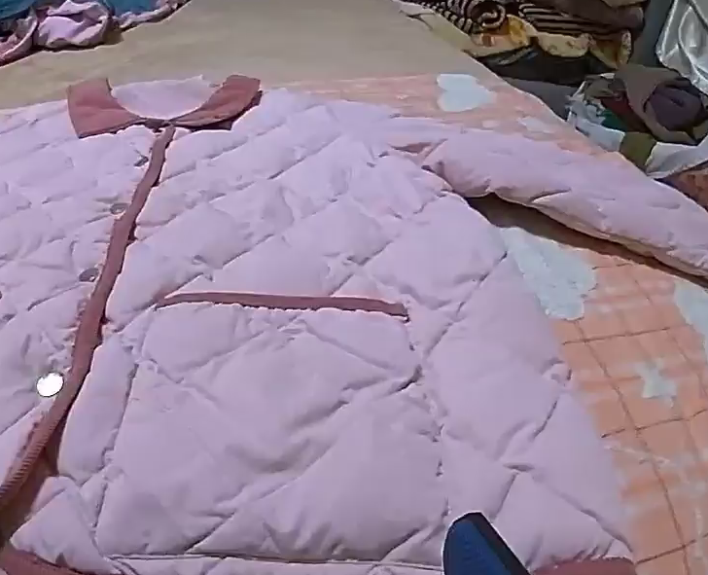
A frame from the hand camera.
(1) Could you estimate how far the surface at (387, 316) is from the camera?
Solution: 0.336m
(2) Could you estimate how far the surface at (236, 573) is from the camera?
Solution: 0.210m
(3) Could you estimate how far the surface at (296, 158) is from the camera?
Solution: 0.536m
